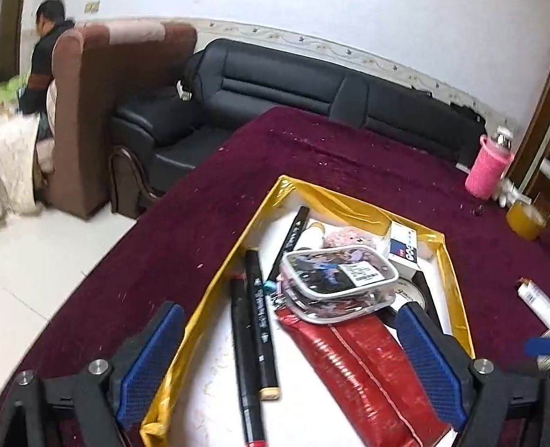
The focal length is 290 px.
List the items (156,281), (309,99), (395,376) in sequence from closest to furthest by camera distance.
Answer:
(395,376) → (156,281) → (309,99)

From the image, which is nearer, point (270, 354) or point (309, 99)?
point (270, 354)

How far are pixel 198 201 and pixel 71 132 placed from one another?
1.103 meters

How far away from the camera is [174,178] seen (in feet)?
3.929

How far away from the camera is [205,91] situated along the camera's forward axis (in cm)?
149.1

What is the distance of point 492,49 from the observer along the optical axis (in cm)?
125.0

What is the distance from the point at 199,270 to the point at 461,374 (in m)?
0.234

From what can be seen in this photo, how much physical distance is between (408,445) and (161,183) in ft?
4.202

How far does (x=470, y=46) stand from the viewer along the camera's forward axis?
129.0 centimetres

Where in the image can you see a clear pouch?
(340,284)

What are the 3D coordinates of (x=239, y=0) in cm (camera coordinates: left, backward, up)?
(24.6, -144.1, 138.6)

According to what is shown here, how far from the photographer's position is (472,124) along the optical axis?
55.30 inches

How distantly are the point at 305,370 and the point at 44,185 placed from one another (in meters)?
1.603

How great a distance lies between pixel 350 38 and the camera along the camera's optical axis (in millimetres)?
1474

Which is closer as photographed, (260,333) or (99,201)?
(260,333)

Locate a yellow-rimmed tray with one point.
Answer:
(216, 298)

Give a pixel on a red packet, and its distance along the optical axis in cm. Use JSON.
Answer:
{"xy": [368, 385], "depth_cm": 17.9}

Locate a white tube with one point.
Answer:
(540, 306)

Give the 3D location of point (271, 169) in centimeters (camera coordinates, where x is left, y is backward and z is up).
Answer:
(0.6, -45.6, 8.4)

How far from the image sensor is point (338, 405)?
0.183m

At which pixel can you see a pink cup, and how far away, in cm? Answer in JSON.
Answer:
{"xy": [489, 167], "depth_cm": 55.8}

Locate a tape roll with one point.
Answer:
(412, 295)

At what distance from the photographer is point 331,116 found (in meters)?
1.476
